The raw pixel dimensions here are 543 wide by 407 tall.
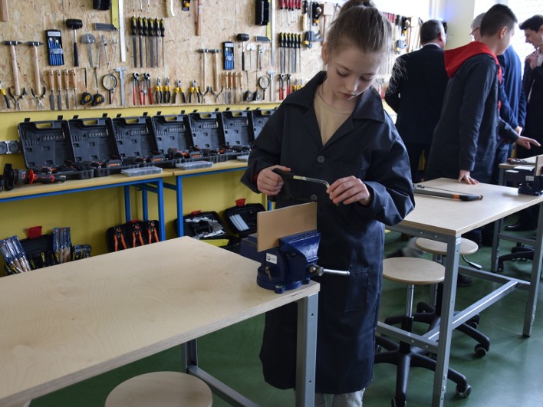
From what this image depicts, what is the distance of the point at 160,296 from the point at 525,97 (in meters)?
4.18

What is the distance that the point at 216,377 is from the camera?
225cm

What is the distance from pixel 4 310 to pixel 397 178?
98cm

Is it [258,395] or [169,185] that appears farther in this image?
[169,185]

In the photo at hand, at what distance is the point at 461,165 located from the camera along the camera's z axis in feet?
8.86

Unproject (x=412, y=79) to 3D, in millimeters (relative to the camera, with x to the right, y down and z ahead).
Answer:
(1042, -919, 3778)

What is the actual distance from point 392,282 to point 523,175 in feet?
4.19

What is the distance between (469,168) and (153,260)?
6.17 ft

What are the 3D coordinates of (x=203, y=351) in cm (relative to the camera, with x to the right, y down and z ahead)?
(-33, 72, 249)

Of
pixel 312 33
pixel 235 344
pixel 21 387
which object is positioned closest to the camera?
pixel 21 387

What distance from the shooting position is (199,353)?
2460 mm

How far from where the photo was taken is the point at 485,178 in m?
2.94

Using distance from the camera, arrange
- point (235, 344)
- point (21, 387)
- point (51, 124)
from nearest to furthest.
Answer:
point (21, 387), point (235, 344), point (51, 124)

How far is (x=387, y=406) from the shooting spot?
2.06m

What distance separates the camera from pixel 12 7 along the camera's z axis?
302 cm

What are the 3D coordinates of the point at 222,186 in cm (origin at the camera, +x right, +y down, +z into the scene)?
(-40, -14, 418)

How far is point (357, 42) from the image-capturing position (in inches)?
49.1

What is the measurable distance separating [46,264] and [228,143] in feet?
5.24

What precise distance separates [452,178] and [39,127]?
249cm

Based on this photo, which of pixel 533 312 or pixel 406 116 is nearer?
pixel 533 312

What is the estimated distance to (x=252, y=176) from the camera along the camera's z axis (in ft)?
4.60

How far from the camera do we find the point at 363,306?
54.6 inches

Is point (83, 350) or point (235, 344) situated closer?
point (83, 350)
